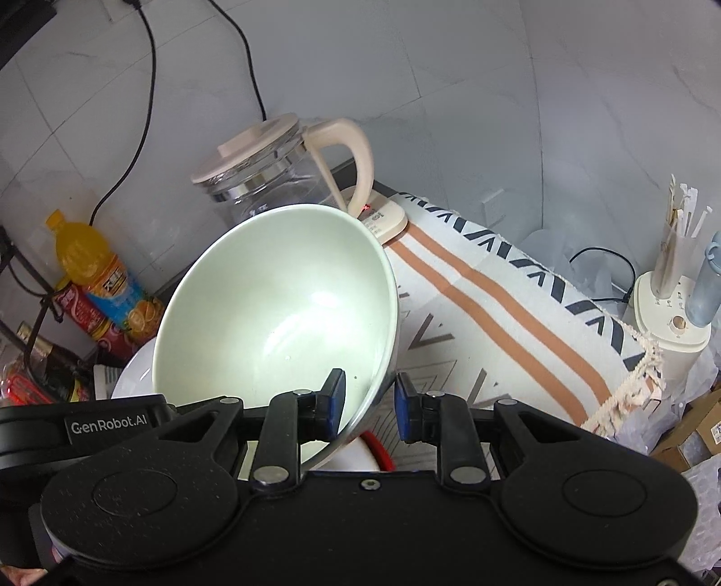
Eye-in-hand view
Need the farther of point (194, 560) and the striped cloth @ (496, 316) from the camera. The striped cloth @ (496, 316).
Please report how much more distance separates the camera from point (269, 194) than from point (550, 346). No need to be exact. Approx. 62 mm.
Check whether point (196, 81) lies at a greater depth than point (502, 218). No.
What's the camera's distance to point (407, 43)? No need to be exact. Approx. 483 mm.
